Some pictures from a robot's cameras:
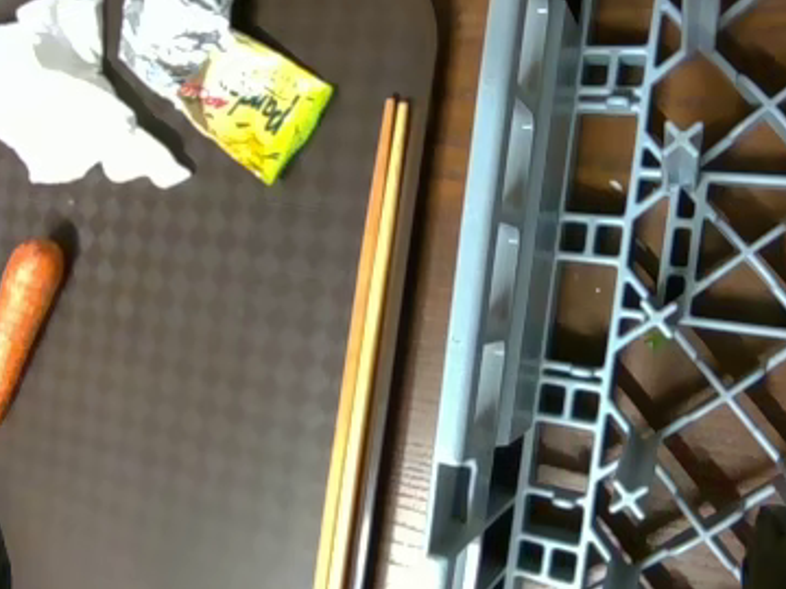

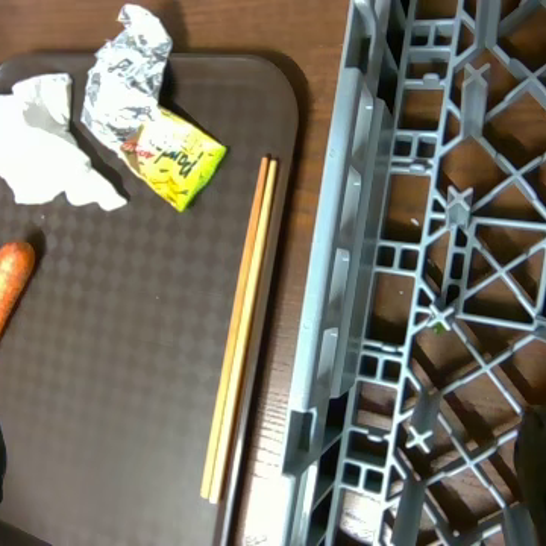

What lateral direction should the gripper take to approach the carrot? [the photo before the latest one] Left.
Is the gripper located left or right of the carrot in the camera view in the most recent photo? Right.
